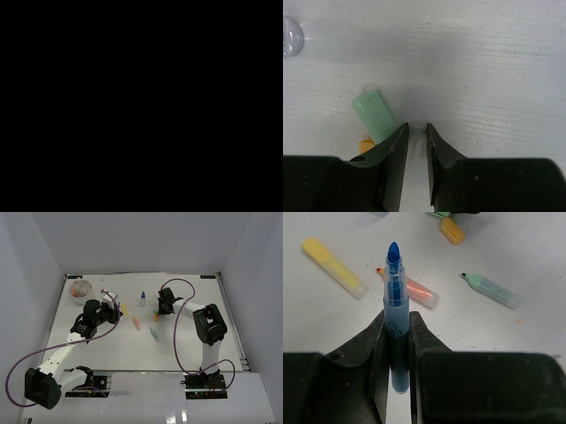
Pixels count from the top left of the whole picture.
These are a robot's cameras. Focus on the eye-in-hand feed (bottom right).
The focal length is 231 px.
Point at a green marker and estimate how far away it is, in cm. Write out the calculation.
Position in the image: (493, 291)
Edge pixels: (461, 274), (519, 304)
Size in pixels = sqrt((519 - 461)^2 + (304 - 274)^2) = 65 px
True size: about 10.6 cm
Depth = focal length * true size / size in pixels = 231 * 10.6 / 65 = 37.7 cm
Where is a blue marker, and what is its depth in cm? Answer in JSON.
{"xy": [394, 285], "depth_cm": 9.2}
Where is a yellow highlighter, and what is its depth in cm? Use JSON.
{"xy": [335, 267], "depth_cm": 33.1}
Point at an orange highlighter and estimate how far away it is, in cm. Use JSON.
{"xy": [414, 289], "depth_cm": 34.3}
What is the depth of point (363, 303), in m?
0.337
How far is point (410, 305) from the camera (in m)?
0.347
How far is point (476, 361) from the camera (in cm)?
3.4
